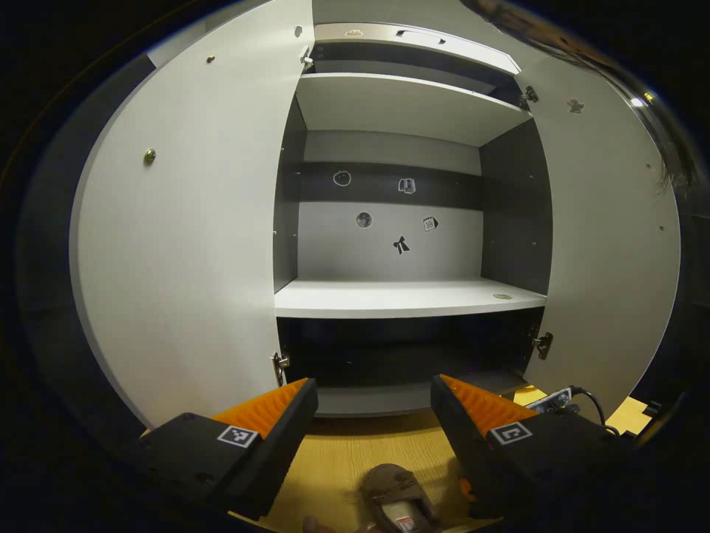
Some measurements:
> Estimate the distance from the camera to the spot at pixel (400,425). Report lengths in cm. Answer in a sentence.
The camera is separated from the spot at pixel (400,425) by 38.3 cm.
> In this picture, how far from the camera is the open grey shoe cabinet at pixel (401,296) in cm? Answer in a sentence.
The open grey shoe cabinet at pixel (401,296) is at a depth of 38.2 cm.
> I need to know which of the spot at pixel (552,169) and the spot at pixel (397,326) is farther from the camera. Answer in a sentence.
Of the spot at pixel (552,169) and the spot at pixel (397,326), the more distant from the viewpoint is the spot at pixel (397,326).
> How far does the spot at pixel (397,134) lie from the point of view of this shot in cm? Answer in a sentence.
Seen from the camera, the spot at pixel (397,134) lies at a depth of 54.9 cm.
> delta depth the spot at pixel (420,129) vs the spot at pixel (534,159) in cm? Answer in a sentence.
The depth of the spot at pixel (420,129) exceeds that of the spot at pixel (534,159) by 16.8 cm.
